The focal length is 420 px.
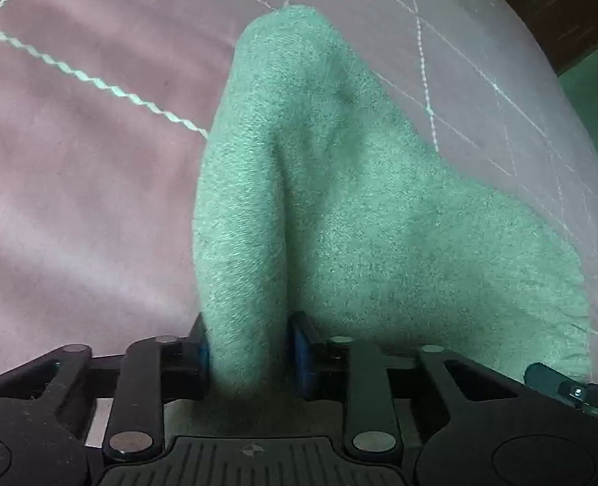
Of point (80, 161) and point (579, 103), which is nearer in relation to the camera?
point (80, 161)

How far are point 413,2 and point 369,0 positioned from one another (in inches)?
4.30

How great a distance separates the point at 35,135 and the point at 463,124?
1.013ft

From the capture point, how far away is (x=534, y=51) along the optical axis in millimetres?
845

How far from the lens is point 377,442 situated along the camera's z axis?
64 mm

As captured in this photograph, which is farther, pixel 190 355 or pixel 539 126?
pixel 539 126

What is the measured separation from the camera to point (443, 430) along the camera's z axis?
6.5 cm

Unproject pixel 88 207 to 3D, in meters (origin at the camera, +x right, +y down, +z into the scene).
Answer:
(-0.071, -0.012, 0.126)

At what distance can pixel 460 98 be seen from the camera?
0.339m

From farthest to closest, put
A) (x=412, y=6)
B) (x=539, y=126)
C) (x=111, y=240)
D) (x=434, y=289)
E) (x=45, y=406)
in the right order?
(x=539, y=126) → (x=412, y=6) → (x=434, y=289) → (x=111, y=240) → (x=45, y=406)

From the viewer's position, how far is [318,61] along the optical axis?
6.44 inches

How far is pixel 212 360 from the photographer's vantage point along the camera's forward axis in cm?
11.2

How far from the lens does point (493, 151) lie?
13.30 inches

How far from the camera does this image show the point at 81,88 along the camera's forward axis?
13.6cm

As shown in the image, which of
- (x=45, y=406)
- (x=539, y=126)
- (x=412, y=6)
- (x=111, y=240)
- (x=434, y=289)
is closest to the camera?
(x=45, y=406)

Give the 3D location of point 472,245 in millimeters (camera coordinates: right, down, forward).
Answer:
(89, 2, 197)

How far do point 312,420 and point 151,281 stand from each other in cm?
7.3

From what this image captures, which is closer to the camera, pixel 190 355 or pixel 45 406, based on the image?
pixel 45 406

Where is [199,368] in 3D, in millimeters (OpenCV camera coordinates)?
(-25, 32, 100)

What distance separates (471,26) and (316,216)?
0.510 metres

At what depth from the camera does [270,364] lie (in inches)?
4.70

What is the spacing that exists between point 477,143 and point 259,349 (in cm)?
28.3

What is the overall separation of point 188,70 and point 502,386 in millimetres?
166
